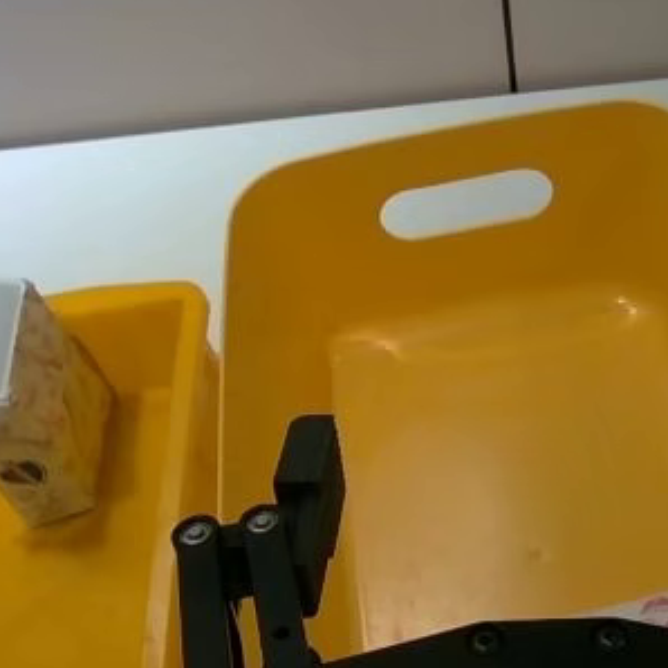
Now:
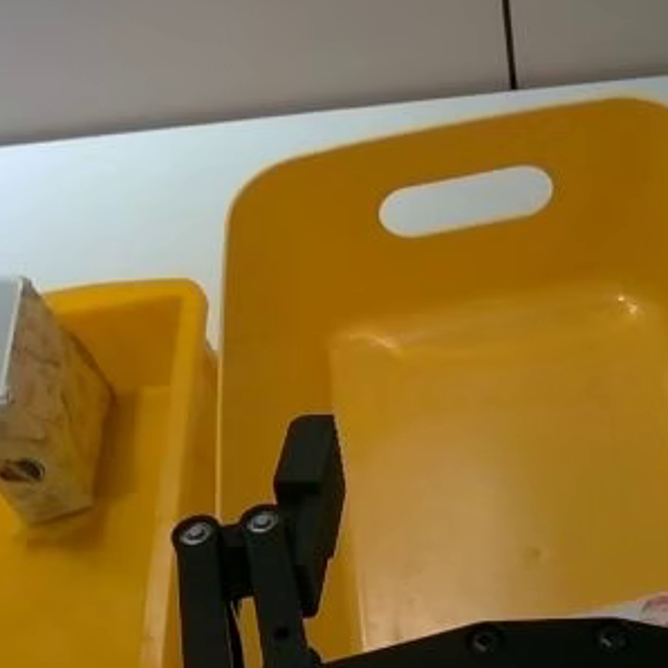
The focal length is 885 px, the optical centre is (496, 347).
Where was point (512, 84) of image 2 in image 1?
[512, 86]
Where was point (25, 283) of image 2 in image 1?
[28, 286]
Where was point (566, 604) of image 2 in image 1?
[566, 605]
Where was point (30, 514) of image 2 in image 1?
[32, 516]
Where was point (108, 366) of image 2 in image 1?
[110, 368]
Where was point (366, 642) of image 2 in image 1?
[366, 642]
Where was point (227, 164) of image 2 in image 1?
[229, 167]
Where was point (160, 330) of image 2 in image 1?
[161, 332]
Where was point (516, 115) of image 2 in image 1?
[517, 118]
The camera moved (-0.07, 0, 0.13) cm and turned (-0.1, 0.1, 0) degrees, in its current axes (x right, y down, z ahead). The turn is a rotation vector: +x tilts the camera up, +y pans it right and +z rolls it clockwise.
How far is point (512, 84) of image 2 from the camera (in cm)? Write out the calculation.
Match in image 1: (512, 86)
Lens distortion: small
Without the rotation = (512, 86) rotated by (0.1, -0.1, 0) degrees = (510, 84)
Parallax in x = 510 − 512 = -2 px, too small to triangulate
Estimated depth ≈ 59.1 cm
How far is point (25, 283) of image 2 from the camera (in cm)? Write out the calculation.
Match in image 1: (28, 286)
Lens distortion: small
Without the rotation = (28, 286) rotated by (0.1, -0.1, 0) degrees = (26, 284)
Parallax in x = 26 − 25 = 1 px, too small to triangulate
Estimated depth ≈ 36.6 cm
